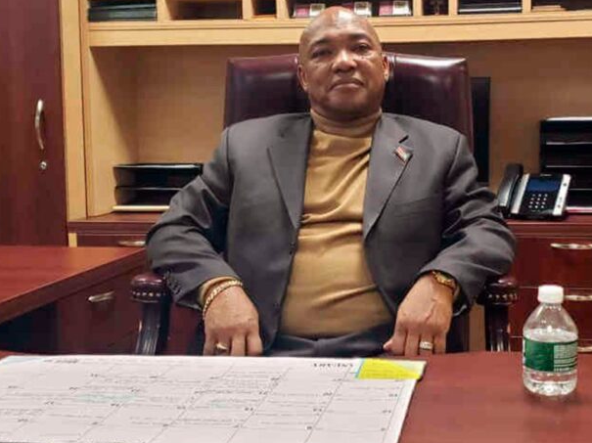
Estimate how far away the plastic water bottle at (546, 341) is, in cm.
108.5
